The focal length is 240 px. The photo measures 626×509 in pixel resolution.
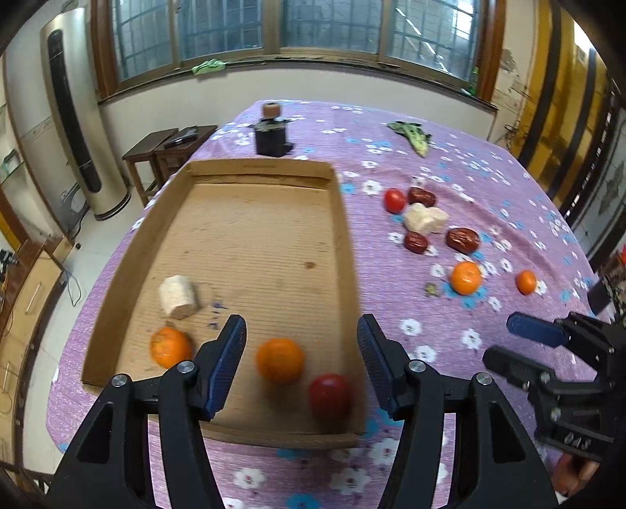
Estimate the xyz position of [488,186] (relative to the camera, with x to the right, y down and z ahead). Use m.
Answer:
(0.391, -0.147, 0.377)

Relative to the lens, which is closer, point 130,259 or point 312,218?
point 130,259

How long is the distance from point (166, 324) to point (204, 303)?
4.1cm

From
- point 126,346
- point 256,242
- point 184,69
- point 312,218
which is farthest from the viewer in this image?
point 184,69

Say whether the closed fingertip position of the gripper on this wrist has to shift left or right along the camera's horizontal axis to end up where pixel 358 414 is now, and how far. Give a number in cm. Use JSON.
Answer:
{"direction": "right", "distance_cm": 3.7}

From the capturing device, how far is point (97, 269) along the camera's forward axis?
3.706 ft

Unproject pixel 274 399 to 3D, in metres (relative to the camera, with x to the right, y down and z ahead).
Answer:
(-0.020, 0.103, 0.153)

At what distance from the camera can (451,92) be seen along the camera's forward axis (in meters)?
0.939

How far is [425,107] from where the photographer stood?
1.052 m

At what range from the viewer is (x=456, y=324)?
7.67 inches

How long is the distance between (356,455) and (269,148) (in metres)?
0.417

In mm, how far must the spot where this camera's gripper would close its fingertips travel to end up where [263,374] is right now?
54

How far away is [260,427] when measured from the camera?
0.138 m

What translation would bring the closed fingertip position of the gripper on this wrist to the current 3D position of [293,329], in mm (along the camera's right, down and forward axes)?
(-6, 24, 61)

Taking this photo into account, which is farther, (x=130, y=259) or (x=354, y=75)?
(x=354, y=75)

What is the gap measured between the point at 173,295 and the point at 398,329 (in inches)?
7.57

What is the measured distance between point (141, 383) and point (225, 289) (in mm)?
145

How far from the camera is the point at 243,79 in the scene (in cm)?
107.2

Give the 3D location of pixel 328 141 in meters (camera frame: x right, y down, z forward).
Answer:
(0.054, -0.230, 0.439)

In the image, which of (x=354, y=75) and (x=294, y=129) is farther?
(x=354, y=75)

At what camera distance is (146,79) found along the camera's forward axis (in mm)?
1085

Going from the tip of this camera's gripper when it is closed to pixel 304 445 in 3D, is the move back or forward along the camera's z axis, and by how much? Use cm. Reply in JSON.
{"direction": "back", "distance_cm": 2.5}

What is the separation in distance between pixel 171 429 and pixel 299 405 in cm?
12.6

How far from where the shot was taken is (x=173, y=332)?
0.153m

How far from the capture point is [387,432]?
13.7cm

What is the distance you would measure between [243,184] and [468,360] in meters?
0.341

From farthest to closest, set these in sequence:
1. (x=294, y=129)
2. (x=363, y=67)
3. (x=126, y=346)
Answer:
(x=363, y=67) > (x=294, y=129) > (x=126, y=346)
